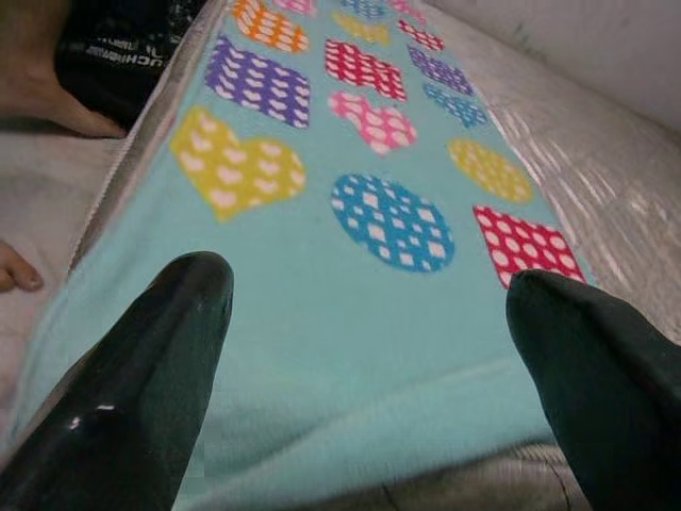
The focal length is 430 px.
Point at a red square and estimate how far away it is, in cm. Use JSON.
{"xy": [521, 245], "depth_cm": 48.1}
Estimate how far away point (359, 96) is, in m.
0.568
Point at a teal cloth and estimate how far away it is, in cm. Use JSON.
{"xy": [367, 372], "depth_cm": 27.1}
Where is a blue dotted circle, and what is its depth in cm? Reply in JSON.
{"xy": [402, 229], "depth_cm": 40.3}
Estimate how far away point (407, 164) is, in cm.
49.7
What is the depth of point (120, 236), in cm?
25.7
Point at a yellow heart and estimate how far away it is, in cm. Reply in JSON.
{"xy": [239, 176], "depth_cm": 35.1}
